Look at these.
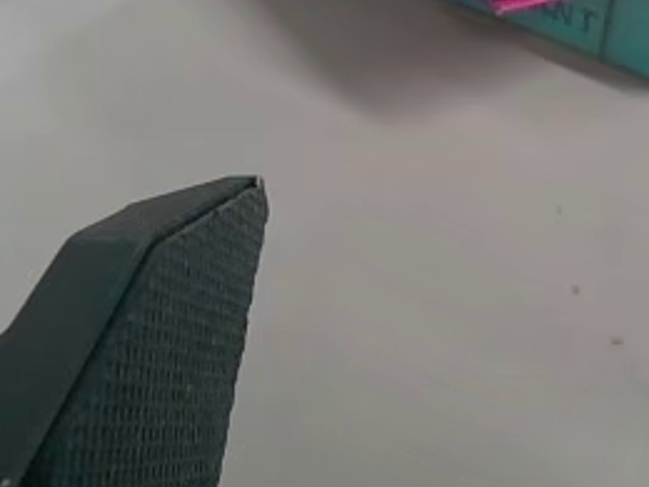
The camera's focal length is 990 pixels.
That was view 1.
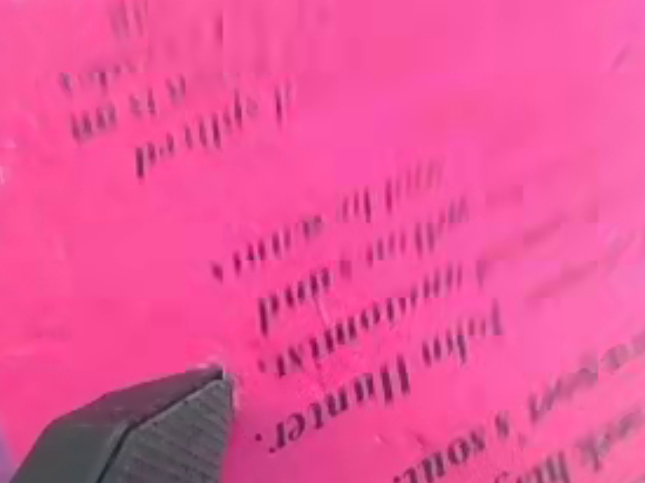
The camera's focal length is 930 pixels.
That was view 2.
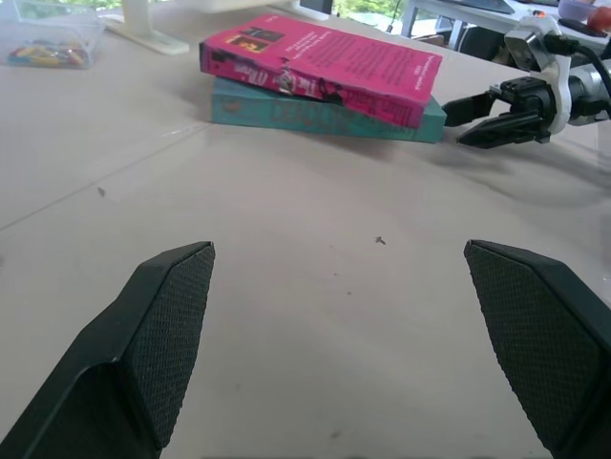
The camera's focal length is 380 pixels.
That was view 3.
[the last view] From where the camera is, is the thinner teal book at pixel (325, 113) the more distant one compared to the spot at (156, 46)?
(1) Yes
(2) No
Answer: 2
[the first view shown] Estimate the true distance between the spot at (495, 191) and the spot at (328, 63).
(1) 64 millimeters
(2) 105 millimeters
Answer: 1
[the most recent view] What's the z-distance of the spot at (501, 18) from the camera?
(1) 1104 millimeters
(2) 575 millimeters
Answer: 1
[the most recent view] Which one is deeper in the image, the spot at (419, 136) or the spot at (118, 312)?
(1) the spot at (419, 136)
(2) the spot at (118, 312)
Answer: 1
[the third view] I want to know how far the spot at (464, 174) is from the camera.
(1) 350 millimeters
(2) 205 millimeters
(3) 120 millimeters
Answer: 1
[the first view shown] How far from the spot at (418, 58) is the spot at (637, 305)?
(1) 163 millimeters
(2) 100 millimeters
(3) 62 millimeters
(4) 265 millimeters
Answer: 2
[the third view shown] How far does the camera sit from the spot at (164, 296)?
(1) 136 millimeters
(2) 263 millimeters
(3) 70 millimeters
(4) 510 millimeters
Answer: 3
